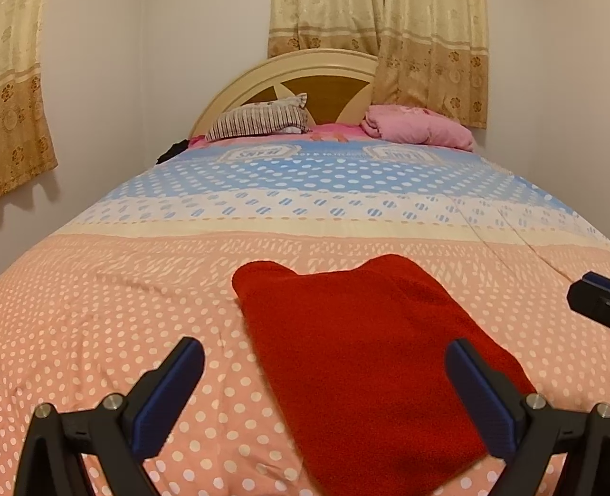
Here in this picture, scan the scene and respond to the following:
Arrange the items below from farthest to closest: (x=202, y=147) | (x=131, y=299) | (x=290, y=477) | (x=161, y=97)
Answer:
(x=161, y=97)
(x=202, y=147)
(x=131, y=299)
(x=290, y=477)

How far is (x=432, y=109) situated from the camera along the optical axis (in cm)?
161.1

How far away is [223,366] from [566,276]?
1.740 ft

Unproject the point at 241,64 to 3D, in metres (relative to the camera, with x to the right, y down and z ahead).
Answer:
(-0.446, -1.243, 1.662)

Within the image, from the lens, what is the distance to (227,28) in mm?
1535

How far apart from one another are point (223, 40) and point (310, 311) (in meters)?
2.078

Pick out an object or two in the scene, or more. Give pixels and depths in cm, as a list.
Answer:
- cream headboard (321,63): 158.1 cm
- red garment (368,374): 20.0 cm
- bedspread (93,336): 27.5 cm
- striped pillow (259,120): 153.8 cm

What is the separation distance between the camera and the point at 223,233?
49.7 centimetres

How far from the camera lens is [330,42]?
60.52 inches

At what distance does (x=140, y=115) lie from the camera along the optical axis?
6.081ft

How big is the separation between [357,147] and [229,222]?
818 mm

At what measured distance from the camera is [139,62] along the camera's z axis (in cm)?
164.4

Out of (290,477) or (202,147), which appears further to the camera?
(202,147)

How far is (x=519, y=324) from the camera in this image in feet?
0.879

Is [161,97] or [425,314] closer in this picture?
[425,314]

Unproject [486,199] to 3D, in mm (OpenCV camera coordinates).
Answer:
(464, -129, 635)

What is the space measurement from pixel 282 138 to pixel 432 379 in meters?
1.427

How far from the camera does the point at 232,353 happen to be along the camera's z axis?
0.892ft
